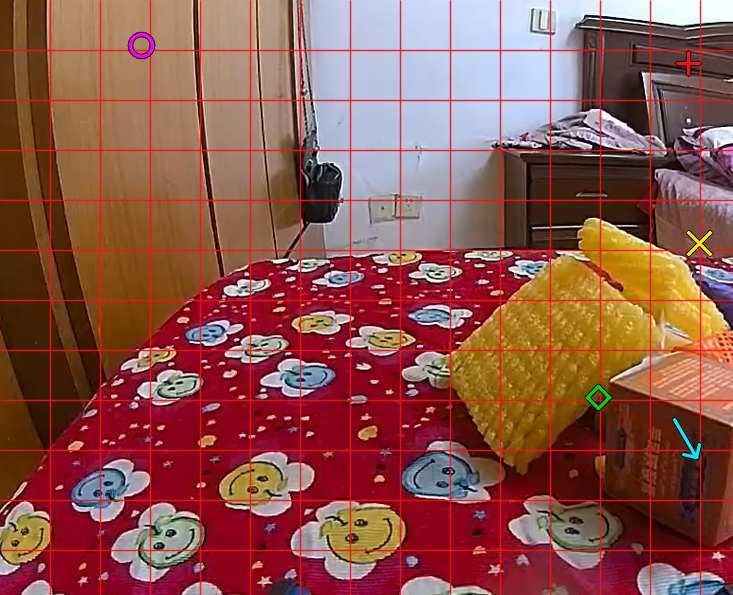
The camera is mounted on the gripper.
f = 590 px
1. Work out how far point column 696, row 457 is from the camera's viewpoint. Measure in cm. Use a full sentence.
The photo places point column 696, row 457 at a depth of 14.3 centimeters.
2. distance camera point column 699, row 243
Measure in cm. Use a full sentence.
In this image, the depth of point column 699, row 243 is roughly 135.6 centimeters.
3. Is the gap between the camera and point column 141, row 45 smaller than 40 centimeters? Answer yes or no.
No
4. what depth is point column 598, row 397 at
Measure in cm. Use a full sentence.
From the lens, point column 598, row 397 is about 18.8 centimeters away.
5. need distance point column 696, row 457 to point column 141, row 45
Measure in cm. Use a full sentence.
The vector from point column 696, row 457 to point column 141, row 45 has a length of 65.6 centimeters.
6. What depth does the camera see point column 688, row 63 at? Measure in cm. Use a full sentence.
Measured from the camera, point column 688, row 63 is 176.1 centimeters away.
